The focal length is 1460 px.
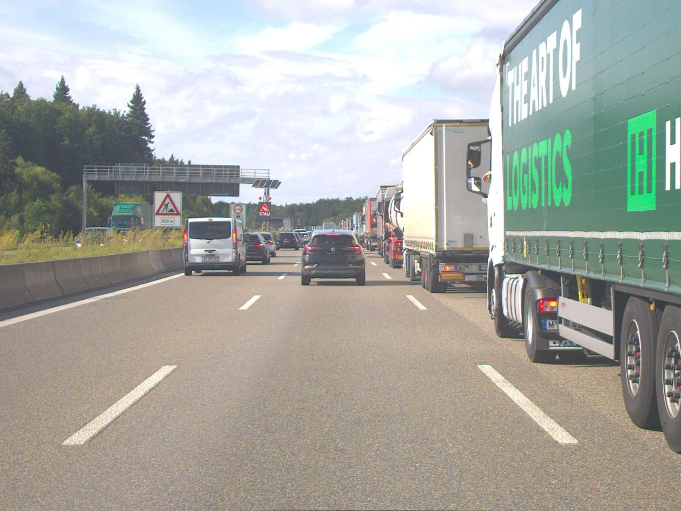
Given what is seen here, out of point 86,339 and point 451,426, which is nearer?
point 451,426

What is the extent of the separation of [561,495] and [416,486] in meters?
0.87

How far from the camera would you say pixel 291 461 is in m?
9.74

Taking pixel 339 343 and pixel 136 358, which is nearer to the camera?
pixel 136 358

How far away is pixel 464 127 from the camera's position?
32.3m

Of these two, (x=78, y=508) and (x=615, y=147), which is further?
(x=615, y=147)

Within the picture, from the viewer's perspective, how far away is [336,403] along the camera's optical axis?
13.1 metres

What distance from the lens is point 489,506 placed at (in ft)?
26.7

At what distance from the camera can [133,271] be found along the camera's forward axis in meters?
44.9

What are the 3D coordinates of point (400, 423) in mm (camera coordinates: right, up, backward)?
(481, -1338, -11705)

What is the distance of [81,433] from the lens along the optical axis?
36.6 feet

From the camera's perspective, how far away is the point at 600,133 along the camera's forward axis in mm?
12457

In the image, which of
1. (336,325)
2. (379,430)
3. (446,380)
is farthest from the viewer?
(336,325)

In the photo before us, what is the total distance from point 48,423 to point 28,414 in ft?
2.15

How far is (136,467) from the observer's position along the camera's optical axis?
31.4 feet

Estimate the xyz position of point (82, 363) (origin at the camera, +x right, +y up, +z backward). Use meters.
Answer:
(-2.97, -1.24, -16.85)

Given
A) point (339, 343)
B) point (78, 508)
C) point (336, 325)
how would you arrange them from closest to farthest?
point (78, 508), point (339, 343), point (336, 325)

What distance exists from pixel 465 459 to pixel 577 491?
4.30 ft

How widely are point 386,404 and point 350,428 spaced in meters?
1.64

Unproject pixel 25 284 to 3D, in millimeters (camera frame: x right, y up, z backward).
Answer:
(-6541, -599, -30368)

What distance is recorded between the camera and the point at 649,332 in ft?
36.7

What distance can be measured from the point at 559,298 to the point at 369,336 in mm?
5433

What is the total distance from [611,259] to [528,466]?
2906 millimetres
